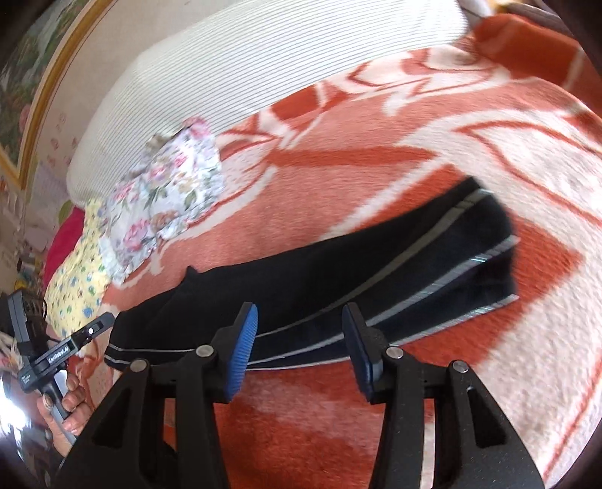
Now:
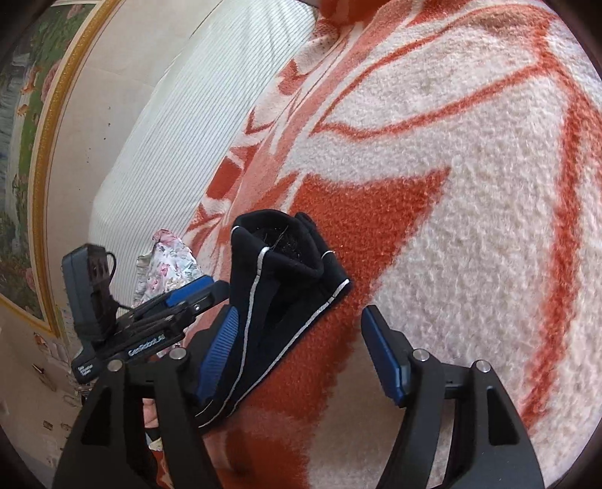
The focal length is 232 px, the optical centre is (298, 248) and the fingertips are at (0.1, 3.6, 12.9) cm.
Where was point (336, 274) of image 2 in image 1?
[510, 284]
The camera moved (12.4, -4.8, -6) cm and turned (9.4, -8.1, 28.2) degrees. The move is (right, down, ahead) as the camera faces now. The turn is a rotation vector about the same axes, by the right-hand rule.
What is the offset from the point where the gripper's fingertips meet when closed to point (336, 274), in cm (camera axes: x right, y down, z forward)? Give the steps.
In image 1: (510, 284)
Lens distortion: too large to triangulate
Depth by eye ≈ 14.0 cm
Right of the camera = (x - centre x) · depth / focal length = (336 - 298) · 14.0 / 232 = 2.3 cm
Down from the camera = (y - centre y) · depth / focal length = (274 - 248) · 14.0 / 232 = 1.6 cm
From the fingertips = (right, down, depth) - fingertips = (2.3, 1.6, 14.0) - (0.1, 3.6, 12.9) = (2.2, -2.0, 1.1) cm
Between the fingers? no
